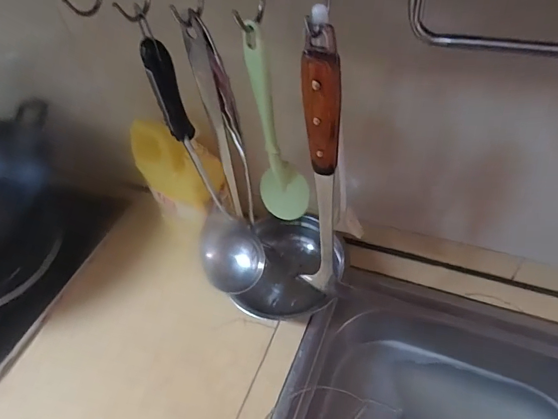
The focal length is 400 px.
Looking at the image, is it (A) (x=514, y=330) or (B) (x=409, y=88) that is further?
(A) (x=514, y=330)

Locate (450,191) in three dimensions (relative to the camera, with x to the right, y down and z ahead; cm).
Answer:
(21.5, -2.3, 50.3)

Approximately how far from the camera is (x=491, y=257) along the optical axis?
1.804 ft

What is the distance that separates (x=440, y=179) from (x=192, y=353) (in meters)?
0.408

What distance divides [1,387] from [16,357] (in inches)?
1.57

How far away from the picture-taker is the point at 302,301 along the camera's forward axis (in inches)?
23.71

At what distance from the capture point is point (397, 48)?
41.3 cm

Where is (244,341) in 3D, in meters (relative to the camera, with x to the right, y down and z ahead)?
(-0.049, 0.184, 0.562)

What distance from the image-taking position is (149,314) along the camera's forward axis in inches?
24.45

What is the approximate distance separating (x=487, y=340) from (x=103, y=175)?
698 mm

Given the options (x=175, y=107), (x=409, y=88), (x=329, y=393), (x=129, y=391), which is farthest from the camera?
(x=329, y=393)

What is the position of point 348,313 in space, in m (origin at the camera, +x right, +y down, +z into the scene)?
(0.106, 0.160, 0.614)

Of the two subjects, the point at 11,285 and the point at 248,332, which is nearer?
the point at 248,332

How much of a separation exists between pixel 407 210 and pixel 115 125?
0.540m

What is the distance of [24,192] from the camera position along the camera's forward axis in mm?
709

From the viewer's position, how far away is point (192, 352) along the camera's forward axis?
1.868ft

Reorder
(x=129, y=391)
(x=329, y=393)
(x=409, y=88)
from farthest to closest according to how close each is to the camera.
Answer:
(x=329, y=393), (x=129, y=391), (x=409, y=88)

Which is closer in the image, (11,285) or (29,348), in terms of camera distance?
(29,348)

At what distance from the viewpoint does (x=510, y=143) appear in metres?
0.440

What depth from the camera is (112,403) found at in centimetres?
53.4

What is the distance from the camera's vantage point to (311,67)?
0.265 m

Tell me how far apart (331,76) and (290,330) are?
397mm

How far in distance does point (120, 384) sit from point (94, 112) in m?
0.465
